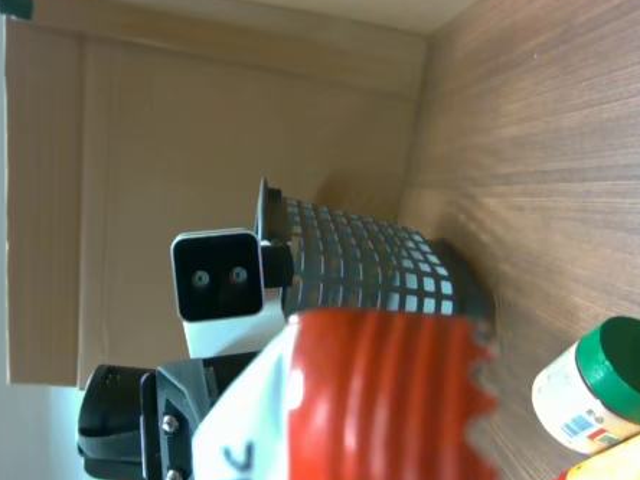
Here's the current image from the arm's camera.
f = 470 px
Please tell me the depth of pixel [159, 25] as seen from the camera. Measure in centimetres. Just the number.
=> 81.7
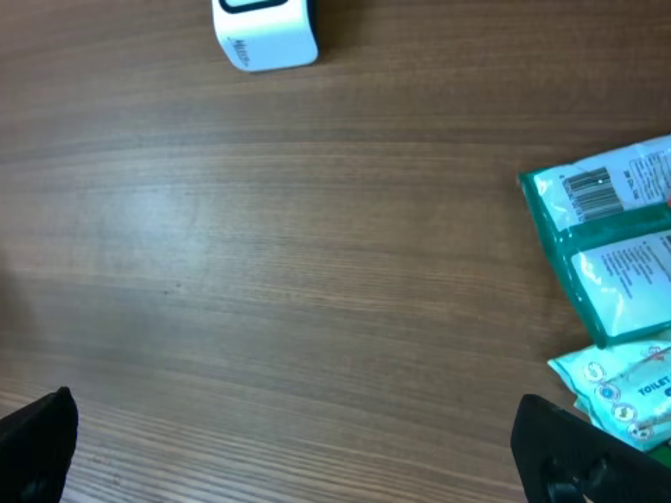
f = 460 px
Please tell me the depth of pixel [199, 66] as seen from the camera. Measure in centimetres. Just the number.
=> 47.1
